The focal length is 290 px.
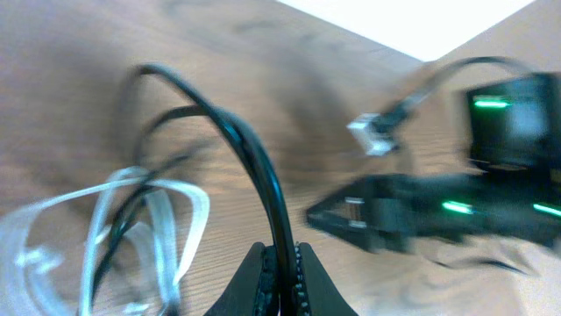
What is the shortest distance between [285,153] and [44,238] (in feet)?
0.908

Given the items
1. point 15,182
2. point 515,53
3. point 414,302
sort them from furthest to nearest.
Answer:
point 515,53, point 414,302, point 15,182

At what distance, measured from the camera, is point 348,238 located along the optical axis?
0.249 meters

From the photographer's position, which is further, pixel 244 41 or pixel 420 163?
pixel 420 163

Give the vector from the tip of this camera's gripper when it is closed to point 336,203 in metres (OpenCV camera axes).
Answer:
(0.049, 0.007, 0.163)

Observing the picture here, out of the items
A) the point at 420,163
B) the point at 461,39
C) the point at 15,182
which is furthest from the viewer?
the point at 461,39

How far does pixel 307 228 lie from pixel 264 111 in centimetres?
17.4

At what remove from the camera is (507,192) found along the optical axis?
0.210 metres

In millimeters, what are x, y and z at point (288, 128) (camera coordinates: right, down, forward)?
(9, -45, 429)

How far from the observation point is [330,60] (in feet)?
1.820

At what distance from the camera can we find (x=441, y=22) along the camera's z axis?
695 mm

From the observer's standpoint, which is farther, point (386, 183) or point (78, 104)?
point (78, 104)

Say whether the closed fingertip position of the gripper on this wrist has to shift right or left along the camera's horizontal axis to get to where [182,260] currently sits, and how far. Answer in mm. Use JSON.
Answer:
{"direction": "left", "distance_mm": 98}

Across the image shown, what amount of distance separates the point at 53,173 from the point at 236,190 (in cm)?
17.5

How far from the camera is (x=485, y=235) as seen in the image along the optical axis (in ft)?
0.721

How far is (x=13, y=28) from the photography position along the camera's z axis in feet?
0.849

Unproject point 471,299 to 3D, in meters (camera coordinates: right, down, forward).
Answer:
(0.392, 0.293, 0.585)

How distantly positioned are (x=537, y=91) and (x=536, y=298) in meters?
0.800

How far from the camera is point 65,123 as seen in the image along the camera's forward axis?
0.259m

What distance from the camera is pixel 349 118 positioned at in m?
0.531

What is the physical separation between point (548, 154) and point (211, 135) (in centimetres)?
31.1

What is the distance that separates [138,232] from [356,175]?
34.6 cm

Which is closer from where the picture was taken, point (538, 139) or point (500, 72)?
point (538, 139)

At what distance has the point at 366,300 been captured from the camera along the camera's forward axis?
41.1cm

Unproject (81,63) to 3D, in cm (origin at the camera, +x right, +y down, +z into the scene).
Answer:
(-20.3, -9.5, 28.3)

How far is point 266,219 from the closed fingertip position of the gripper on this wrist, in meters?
0.263

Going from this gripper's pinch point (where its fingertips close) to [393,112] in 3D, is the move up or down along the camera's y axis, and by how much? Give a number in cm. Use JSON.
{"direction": "up", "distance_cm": 7.6}
